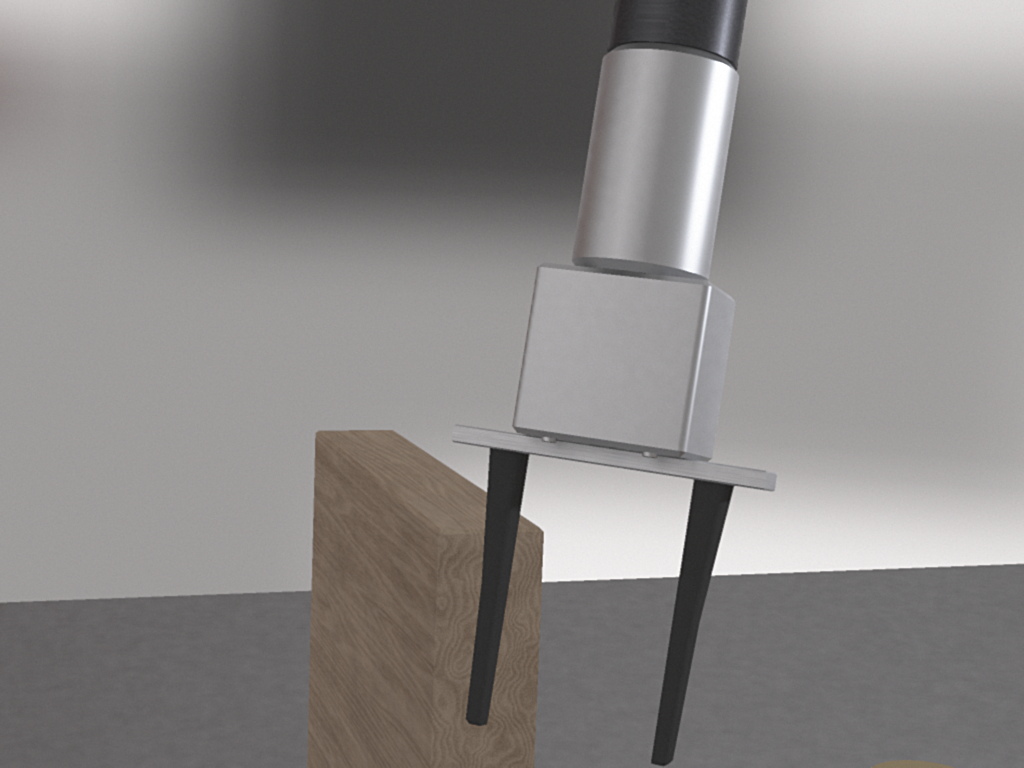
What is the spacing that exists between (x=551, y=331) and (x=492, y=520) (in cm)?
6.7

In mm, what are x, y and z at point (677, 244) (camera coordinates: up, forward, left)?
(44, 523, -52)

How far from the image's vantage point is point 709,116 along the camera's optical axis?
52.7 centimetres

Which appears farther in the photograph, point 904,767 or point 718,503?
point 904,767

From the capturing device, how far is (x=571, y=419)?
0.525 metres

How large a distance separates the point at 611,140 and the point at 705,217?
0.039 m

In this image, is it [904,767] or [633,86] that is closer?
[633,86]

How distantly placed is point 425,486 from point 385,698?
0.239 metres

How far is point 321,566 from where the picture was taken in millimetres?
2181

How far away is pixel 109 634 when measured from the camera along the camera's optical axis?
4.623m

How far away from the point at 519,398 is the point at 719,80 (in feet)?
0.395

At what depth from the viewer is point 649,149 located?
52.2 cm

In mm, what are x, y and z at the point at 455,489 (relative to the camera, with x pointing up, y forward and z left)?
(-117, 1836, 63)

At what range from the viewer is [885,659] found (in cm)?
467.9

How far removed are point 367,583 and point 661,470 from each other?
1.425 meters

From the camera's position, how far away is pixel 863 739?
398.4 centimetres

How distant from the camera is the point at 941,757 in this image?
12.724 ft

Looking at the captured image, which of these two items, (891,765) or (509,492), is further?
(891,765)

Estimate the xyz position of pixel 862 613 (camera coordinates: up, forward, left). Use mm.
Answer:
(-719, 5182, -1099)

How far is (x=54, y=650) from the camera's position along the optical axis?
4.451 meters

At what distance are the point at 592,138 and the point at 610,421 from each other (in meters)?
0.094
